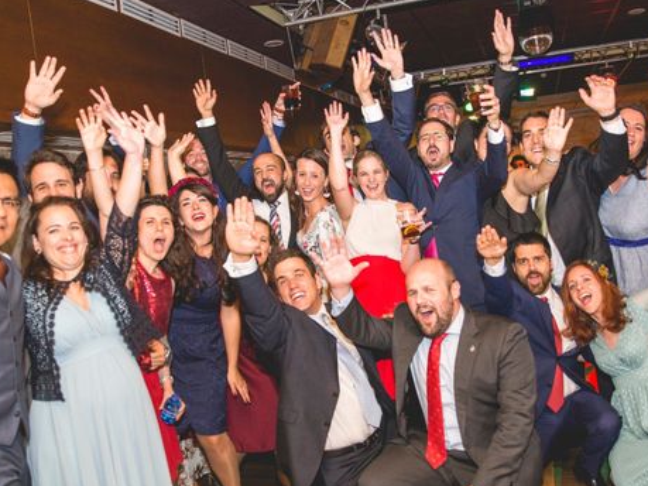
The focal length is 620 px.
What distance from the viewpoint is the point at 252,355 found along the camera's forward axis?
3.10 metres

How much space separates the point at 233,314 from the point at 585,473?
1801mm

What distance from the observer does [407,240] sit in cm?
281

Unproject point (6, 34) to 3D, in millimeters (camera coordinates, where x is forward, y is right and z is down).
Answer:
(4237, -2059, -1352)

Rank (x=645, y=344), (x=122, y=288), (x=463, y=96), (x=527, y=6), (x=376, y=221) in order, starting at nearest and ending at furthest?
(x=122, y=288) → (x=645, y=344) → (x=376, y=221) → (x=527, y=6) → (x=463, y=96)

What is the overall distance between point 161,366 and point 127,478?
0.64 m

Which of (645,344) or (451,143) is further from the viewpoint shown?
(451,143)

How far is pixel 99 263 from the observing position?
2.10m

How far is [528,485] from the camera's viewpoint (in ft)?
7.44

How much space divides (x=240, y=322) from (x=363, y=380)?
0.74m

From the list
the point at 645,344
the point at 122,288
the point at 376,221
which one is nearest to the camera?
the point at 122,288

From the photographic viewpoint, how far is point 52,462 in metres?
1.88

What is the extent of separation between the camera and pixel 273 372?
2.52 m

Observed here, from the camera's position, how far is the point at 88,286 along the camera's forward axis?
2037 mm

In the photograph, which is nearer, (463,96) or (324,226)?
(324,226)

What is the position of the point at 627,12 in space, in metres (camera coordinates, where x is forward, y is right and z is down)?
(8.32, 4.19, -3.19)

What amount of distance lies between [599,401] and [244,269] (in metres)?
1.67

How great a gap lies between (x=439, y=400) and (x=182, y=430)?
132cm

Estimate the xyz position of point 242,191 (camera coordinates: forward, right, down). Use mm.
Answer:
(3856, -499, -315)

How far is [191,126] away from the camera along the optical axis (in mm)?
6200

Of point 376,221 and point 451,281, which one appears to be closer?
point 451,281

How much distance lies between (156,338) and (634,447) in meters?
1.97

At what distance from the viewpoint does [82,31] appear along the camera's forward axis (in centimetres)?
493
